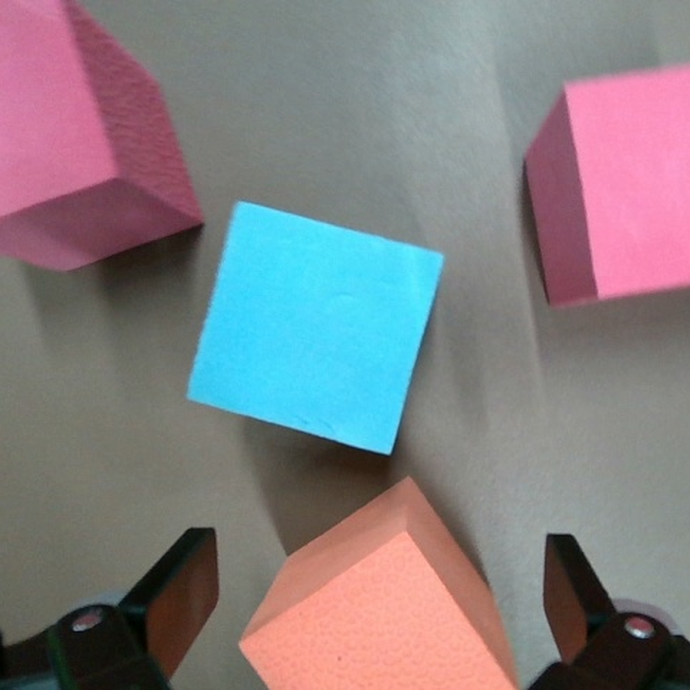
The hand-frame displacement from the fingertips to the light blue block near (314, 328) is 0.019 m to the left, 0.069 m up and 0.000 m back.
The side offset from the fingertips to the orange block near (384, 613) works out to 0.001 m to the right.
